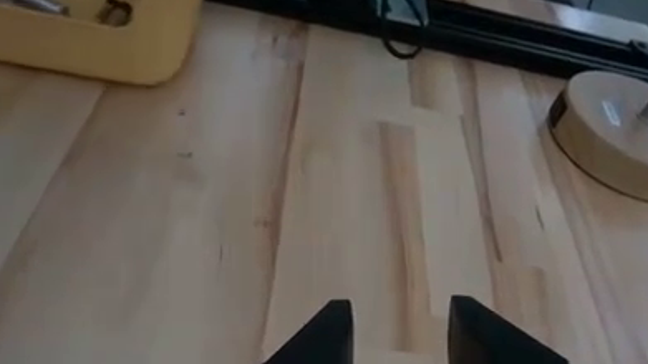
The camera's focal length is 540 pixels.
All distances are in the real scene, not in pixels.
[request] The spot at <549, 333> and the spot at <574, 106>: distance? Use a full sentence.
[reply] A string stretched from the spot at <549, 333> to the spot at <574, 106> would measure 21.8 cm.
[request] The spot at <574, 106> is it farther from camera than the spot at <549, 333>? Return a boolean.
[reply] true
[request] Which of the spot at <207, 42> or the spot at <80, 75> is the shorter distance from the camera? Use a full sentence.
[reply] The spot at <207, 42> and the spot at <80, 75> differ in depth, and the closer of them is the spot at <80, 75>.
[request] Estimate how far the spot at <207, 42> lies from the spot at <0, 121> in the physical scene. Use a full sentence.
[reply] The direct distance between the spot at <0, 121> and the spot at <207, 42> works out to 17.5 cm.
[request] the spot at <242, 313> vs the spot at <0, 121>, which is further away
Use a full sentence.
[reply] Seen from the camera, of the spot at <242, 313> and the spot at <0, 121> the further one is the spot at <0, 121>.
